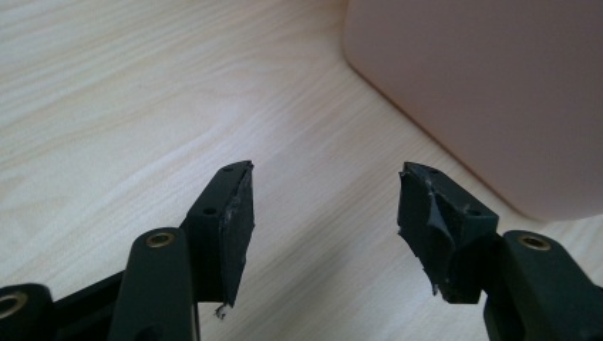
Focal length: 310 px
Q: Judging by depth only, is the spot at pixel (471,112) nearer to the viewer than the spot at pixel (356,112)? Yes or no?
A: yes
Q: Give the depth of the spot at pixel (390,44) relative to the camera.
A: around 0.15 meters
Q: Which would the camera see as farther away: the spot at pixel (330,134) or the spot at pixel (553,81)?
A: the spot at pixel (330,134)
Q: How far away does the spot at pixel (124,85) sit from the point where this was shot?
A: around 0.17 meters
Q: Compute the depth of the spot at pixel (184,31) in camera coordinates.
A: around 0.18 meters
